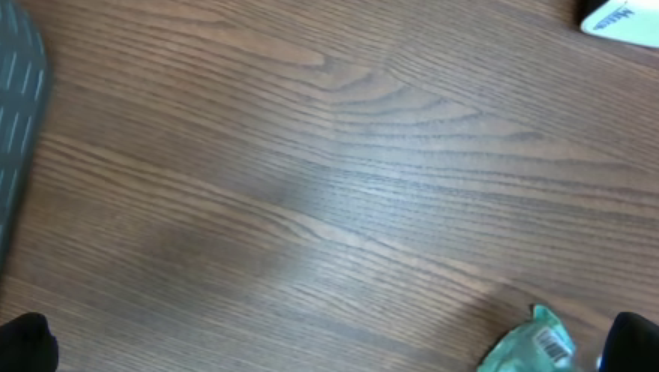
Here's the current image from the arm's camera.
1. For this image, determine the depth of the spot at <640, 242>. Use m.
0.413 m
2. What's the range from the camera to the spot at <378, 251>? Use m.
0.384 m
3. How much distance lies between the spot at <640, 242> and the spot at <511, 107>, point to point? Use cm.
15.5 cm
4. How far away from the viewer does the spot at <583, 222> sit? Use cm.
40.7 cm
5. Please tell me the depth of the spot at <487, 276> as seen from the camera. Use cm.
39.6 cm
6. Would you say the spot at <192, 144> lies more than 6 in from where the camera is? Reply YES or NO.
YES
